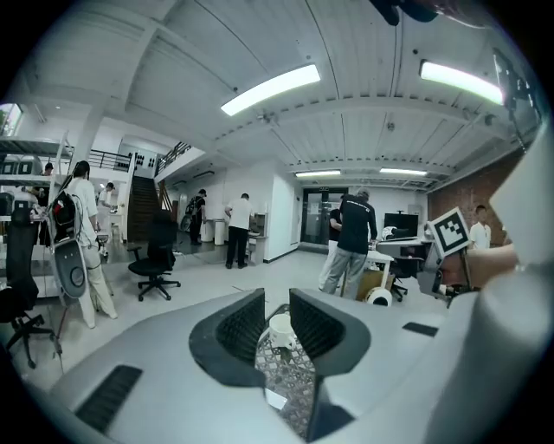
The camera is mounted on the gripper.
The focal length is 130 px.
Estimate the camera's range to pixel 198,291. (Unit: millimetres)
1673 mm
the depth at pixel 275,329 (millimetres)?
378 mm
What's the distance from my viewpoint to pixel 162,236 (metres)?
1.498 m
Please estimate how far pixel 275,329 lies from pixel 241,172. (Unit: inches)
160.4 in
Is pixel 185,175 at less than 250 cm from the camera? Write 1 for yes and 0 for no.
0
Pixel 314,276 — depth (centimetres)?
268.5 cm
